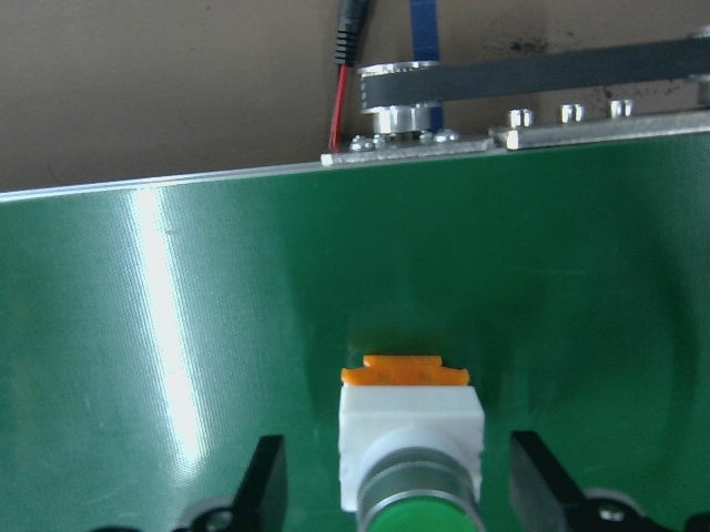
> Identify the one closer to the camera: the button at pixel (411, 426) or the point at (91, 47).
The closer one is the button at pixel (411, 426).
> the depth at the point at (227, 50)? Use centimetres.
The depth is 20.4 cm.
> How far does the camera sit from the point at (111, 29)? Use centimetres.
Roughly 20.2 cm from the viewpoint.
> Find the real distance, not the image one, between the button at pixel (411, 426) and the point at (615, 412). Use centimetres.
Close to 7.3 cm.
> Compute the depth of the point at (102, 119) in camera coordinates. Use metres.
I'd estimate 0.211 m.
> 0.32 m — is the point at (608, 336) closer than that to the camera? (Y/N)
Y
